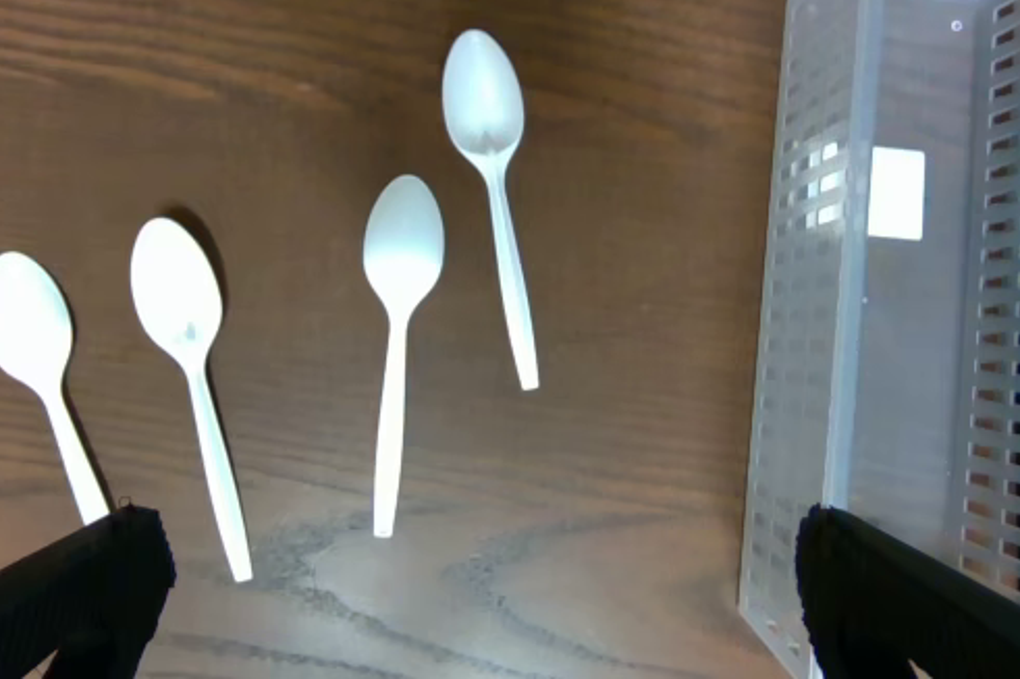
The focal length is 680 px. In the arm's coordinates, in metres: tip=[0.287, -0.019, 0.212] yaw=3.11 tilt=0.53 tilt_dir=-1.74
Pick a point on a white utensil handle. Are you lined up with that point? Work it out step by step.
White utensil handle: at (217, 462)
Where the gripper would land: (433, 409)
Offset right in the image ~ -0.099 m
Offset up in the image ~ -0.025 m
Image right, in the arm's axes = (cos(yaw), sin(yaw)) = (cos(3.11), sin(3.11)) = (-1.000, 0.032)
Image up, in the arm's axes = (-sin(yaw), cos(yaw)) = (-0.032, -1.000)
Move = offset right * image right + offset up * image up = -0.099 * (-1.000, 0.032) + (-0.025) * (-0.032, -1.000) = (0.100, 0.022) m
Goal = tip + move = (0.287, -0.019) + (0.100, 0.022) = (0.387, 0.003) m
Distance to move = sqrt(0.100**2 + 0.022**2) = 0.102 m
Lined up (within 0.02 m)? 0.102 >= 0.02, so no
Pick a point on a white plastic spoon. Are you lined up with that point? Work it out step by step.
White plastic spoon: at (175, 293)
Where the gripper would land: (433, 409)
Offset right in the image ~ -0.119 m
Offset up in the image ~ 0.051 m
Image right, in the arm's axes = (cos(yaw), sin(yaw)) = (cos(3.11), sin(3.11)) = (-1.000, 0.032)
Image up, in the arm's axes = (-sin(yaw), cos(yaw)) = (-0.032, -1.000)
Move = offset right * image right + offset up * image up = -0.119 * (-1.000, 0.032) + 0.051 * (-0.032, -1.000) = (0.117, -0.055) m
Goal = tip + move = (0.287, -0.019) + (0.117, -0.055) = (0.404, -0.074) m
Distance to move = sqrt(0.117**2 + (-0.055)**2) = 0.129 m
Lined up (within 0.02 m)? 0.129 >= 0.02, so no
